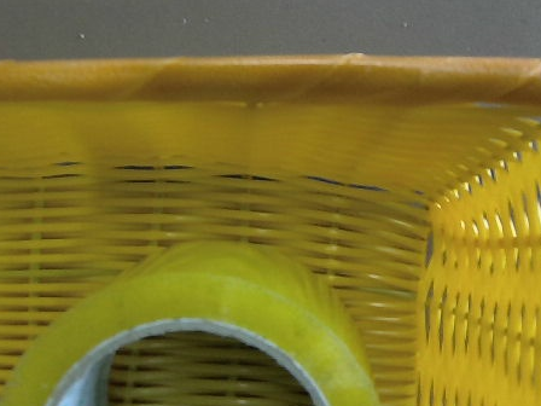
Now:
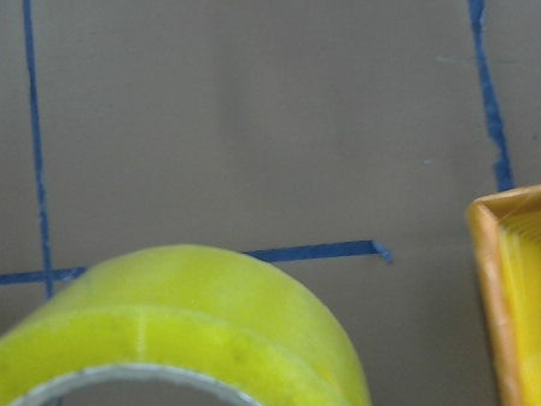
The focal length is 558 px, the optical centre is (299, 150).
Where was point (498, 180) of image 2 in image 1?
out of view
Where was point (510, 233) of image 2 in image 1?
out of view
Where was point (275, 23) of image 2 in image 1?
out of view
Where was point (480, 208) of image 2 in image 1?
out of view
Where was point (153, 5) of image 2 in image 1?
out of view
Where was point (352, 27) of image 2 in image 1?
out of view
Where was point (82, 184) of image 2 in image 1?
out of view
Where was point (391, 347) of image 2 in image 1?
out of view
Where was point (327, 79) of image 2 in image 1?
out of view
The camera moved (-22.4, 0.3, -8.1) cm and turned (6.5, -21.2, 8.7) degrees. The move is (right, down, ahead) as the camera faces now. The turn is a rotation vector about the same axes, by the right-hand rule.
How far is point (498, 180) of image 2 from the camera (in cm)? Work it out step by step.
Match in image 1: out of view, so can't triangulate
Depth ~ 35.0 cm
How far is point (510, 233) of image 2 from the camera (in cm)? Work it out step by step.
Match in image 1: out of view, so can't triangulate
Depth ~ 29.1 cm
